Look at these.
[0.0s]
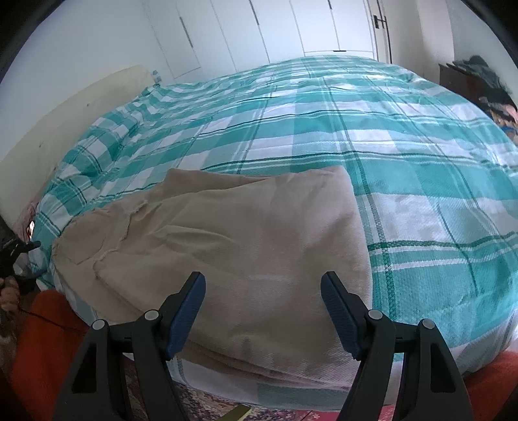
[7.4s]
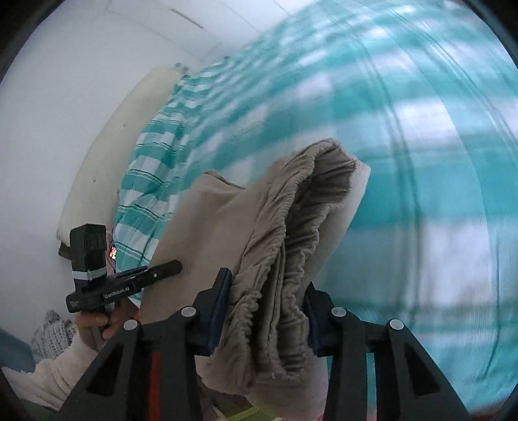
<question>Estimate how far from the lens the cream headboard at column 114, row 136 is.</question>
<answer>Maybe 94.8 centimeters.</answer>
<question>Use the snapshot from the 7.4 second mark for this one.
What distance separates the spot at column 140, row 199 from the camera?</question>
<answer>71.4 centimeters or so.</answer>
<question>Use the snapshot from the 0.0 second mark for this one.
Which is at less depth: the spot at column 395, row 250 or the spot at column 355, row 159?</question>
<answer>The spot at column 395, row 250 is closer to the camera.</answer>
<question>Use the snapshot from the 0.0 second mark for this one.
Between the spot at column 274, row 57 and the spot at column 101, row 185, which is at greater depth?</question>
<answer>It's the spot at column 274, row 57.</answer>
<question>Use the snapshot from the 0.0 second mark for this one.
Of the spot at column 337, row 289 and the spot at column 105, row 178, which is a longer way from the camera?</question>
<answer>The farther one is the spot at column 105, row 178.</answer>
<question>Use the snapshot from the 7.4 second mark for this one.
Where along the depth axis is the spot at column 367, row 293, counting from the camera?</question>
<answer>15.7 centimeters from the camera.</answer>
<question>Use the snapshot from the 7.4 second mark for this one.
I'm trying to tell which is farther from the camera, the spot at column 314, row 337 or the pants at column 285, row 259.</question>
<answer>Farther: the pants at column 285, row 259</answer>
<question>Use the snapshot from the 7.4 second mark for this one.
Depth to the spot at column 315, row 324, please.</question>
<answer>It's roughly 7.0 centimeters from the lens.</answer>
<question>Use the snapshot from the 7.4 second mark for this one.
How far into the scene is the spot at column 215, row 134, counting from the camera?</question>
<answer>About 59.5 centimeters from the camera.</answer>
